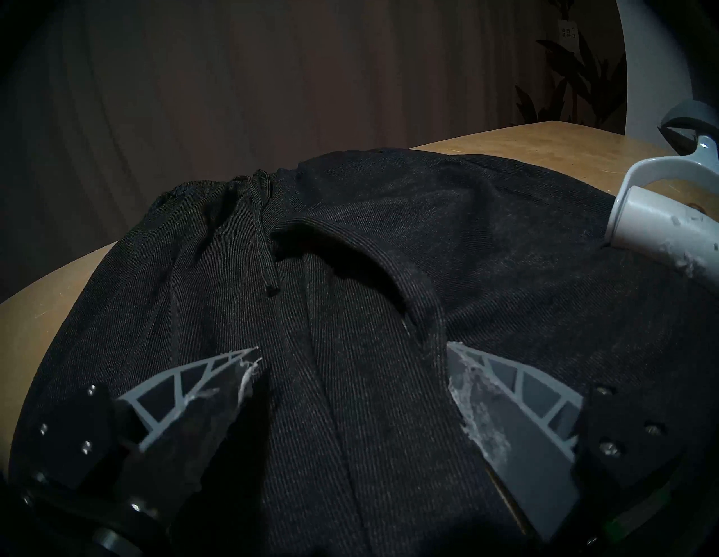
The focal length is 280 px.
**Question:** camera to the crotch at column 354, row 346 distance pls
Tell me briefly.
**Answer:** Close to 5.1 inches.

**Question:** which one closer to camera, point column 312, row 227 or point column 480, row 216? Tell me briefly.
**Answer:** Point column 312, row 227 is closer to the camera.

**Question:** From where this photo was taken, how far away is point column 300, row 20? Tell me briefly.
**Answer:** Somewhere near 29.7 inches.

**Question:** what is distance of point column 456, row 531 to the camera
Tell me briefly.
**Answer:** Around 2.6 inches.

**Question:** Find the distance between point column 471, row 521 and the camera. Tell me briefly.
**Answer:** I'd say 2.7 inches.

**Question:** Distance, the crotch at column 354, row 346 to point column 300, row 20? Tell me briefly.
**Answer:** Roughly 42.8 inches.

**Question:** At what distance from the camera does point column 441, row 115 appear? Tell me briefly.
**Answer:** Somewhere near 40.7 inches.

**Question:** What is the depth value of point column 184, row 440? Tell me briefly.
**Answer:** I'd estimate 2.5 inches.

